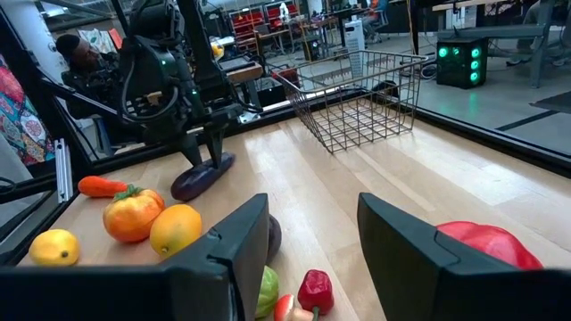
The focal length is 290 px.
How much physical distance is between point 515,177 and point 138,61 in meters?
0.50

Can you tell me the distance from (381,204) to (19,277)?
84 millimetres

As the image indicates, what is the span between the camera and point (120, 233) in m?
0.39

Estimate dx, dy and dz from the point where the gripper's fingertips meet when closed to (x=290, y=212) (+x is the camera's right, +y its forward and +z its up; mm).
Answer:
(-3, 276, -50)

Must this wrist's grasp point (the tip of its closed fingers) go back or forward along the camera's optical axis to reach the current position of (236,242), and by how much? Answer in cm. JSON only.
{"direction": "back", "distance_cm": 4.1}

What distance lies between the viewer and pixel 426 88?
3516 mm

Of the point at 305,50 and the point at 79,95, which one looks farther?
the point at 305,50

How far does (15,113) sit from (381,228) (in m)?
3.95

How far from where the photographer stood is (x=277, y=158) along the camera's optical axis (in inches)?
22.12

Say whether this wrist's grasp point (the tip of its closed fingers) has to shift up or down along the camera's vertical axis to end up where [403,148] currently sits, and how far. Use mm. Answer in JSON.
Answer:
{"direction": "up", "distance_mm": 39}

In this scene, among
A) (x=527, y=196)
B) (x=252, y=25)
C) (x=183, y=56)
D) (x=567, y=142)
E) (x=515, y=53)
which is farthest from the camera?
(x=252, y=25)

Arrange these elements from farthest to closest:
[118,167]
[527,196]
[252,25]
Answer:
[252,25] → [118,167] → [527,196]

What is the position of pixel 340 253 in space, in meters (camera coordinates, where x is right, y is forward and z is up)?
(0.057, 0.298, -0.096)

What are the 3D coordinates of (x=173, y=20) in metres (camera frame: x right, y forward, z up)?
(-0.171, 0.440, 0.216)

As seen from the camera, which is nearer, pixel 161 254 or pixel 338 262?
pixel 338 262

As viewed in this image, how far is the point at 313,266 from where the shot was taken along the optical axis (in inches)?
11.49

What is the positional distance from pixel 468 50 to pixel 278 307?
12.030ft

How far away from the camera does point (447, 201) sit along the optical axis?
331 millimetres

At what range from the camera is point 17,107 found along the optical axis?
2.89m

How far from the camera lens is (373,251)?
0.301 feet

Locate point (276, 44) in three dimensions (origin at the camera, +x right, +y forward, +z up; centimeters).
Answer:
(-13.4, 441.4, 178.5)

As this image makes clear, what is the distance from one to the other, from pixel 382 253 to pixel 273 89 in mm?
2548

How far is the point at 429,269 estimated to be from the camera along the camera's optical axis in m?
0.06

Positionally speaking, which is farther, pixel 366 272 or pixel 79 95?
pixel 79 95

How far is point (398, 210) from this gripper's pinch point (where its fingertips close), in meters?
0.03

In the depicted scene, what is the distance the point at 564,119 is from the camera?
6.935ft

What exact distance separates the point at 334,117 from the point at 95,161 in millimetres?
618
